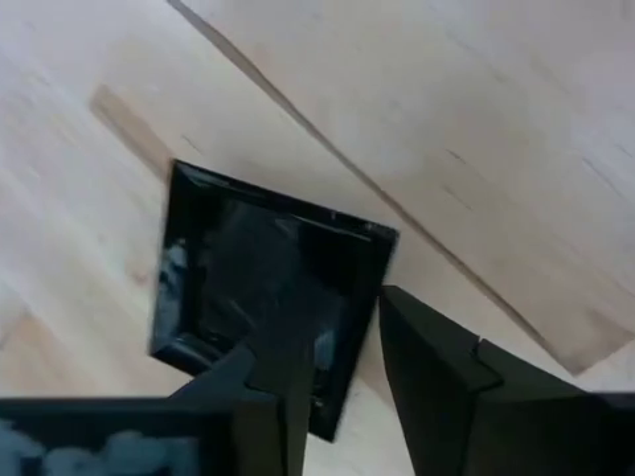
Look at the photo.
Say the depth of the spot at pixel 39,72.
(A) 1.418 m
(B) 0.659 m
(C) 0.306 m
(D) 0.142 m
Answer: D
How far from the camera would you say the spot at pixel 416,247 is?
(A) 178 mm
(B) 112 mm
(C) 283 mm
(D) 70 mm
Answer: B
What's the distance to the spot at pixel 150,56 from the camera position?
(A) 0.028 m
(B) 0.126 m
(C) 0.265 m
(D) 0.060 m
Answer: B
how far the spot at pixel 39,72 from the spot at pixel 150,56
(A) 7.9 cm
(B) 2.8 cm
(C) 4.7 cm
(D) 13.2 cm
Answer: C
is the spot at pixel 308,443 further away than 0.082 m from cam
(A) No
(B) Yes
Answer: B
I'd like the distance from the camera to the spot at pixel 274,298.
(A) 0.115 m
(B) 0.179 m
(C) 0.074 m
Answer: A
